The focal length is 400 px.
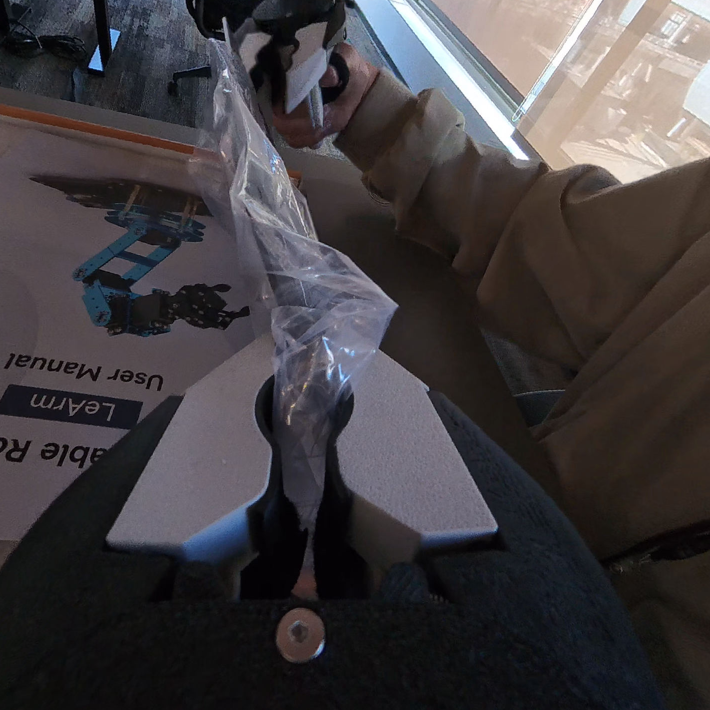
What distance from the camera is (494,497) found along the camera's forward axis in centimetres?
7.5

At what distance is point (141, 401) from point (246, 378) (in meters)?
0.13

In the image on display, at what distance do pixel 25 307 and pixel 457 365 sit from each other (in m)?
0.35

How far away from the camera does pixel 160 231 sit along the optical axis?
26.7 centimetres

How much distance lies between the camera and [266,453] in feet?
0.26

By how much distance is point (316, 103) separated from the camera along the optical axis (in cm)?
31.6

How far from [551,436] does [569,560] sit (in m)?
0.36

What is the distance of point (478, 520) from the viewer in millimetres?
71

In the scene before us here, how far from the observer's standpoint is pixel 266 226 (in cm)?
11.6

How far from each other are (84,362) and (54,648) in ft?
0.59

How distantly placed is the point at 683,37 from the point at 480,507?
7.956 feet

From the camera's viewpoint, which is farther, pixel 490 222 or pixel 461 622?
pixel 490 222

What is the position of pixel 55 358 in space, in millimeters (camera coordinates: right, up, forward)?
(-153, -2, 188)

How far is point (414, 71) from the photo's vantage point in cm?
303.9

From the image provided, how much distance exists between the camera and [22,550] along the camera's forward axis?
0.06 metres

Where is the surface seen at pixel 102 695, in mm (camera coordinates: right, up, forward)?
(-28, -38, 41)

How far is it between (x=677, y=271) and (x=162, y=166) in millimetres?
406

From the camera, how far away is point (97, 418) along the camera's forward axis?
0.586 ft

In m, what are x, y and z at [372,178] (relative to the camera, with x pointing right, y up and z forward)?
(0.015, 0.177, 0.410)
